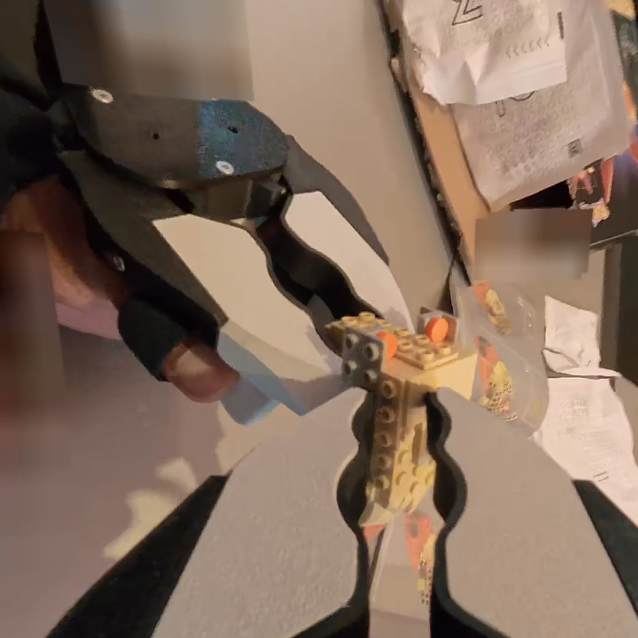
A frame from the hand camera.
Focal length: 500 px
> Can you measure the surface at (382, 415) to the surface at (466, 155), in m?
approx. 0.419 m
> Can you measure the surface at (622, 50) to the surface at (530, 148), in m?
approx. 0.252 m
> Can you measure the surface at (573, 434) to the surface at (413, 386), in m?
approx. 0.432 m
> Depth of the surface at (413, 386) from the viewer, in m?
approx. 0.135 m
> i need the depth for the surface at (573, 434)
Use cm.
approx. 48.0 cm
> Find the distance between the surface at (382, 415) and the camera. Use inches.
approx. 5.5 in
